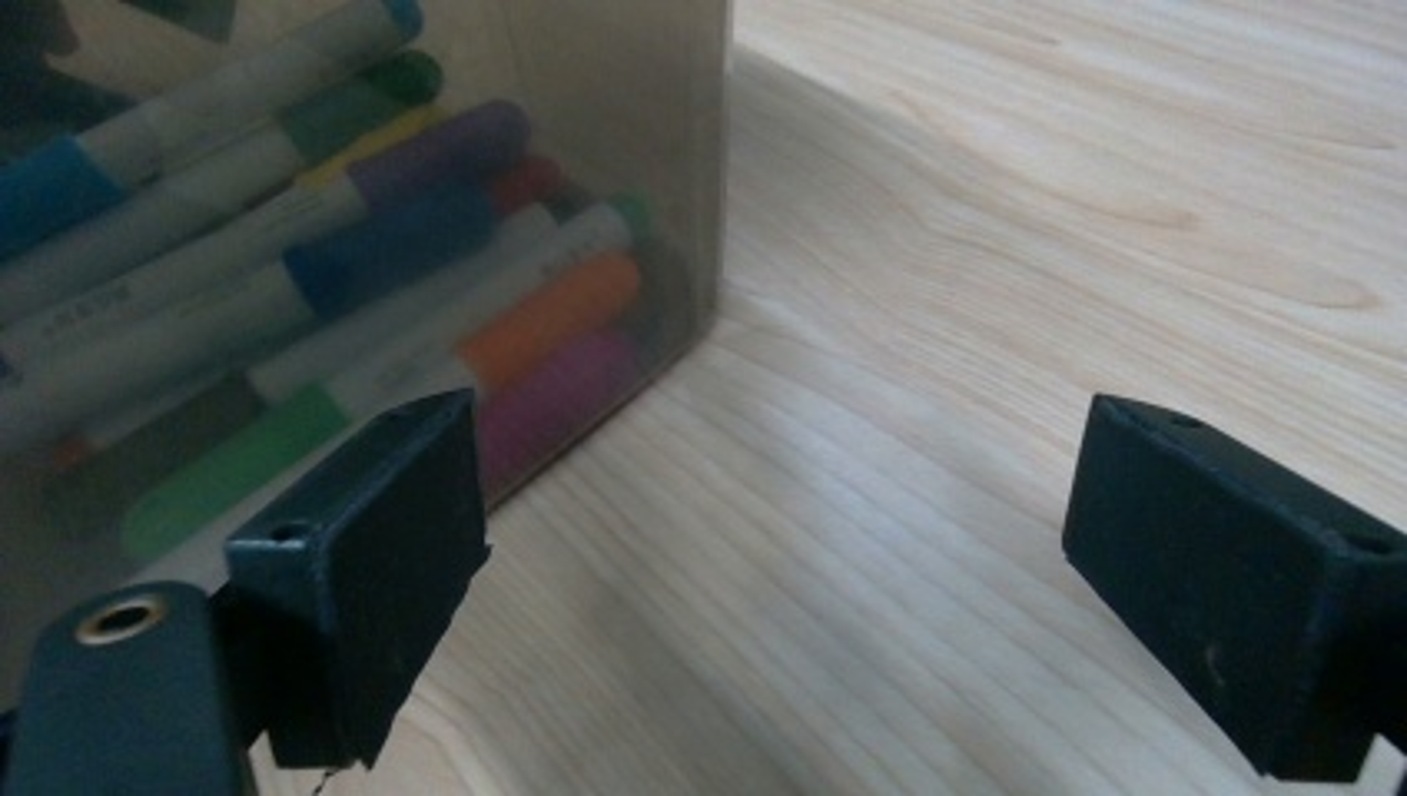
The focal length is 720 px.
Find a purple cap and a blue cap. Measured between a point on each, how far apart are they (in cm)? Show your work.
Purple cap: at (472, 144), depth ≈ 11.3 cm
Blue cap: at (383, 253), depth ≈ 11.2 cm
Difference across the image ≈ 2.2 cm
Depth difference = 11.3 - 11.2 = 0.1 cm
Distance = √(difference across the image² + depth difference²) = √(2.2² + 0.1²) = 2.2 cm
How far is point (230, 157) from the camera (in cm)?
9.1
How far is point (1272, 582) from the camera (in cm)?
6.6
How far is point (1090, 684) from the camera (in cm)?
12.6
